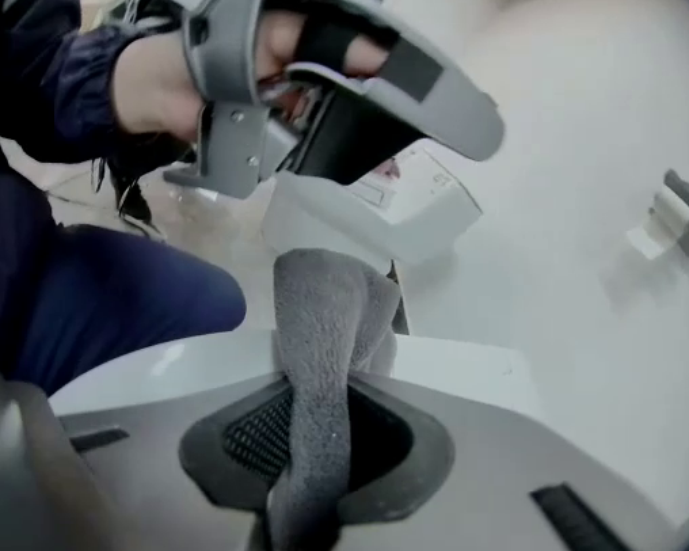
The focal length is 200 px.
<question>Looking at this photo, would you say the spot at (471,292) is nearer to the camera than the spot at (296,274)? Answer yes or no.</question>
<answer>no</answer>
<question>Looking at this photo, would you say the spot at (388,227) is nearer to the camera than the spot at (293,406)? Answer yes or no.</question>
<answer>no</answer>
<question>Looking at this photo, would you say the spot at (307,149) is nearer to the camera than the spot at (315,425)? Answer yes or no.</question>
<answer>no</answer>
<question>Say the depth of the spot at (376,299). Use centimetres.</question>
<answer>12.1 centimetres</answer>
<question>Determine the distance from the spot at (293,406) to the spot at (307,149). Use centimetres.</question>
<answer>15.0 centimetres</answer>
<question>Give an estimate of the distance between the spot at (296,274) and the spot at (471,292). Use centimetres.</question>
<answer>76.4 centimetres</answer>
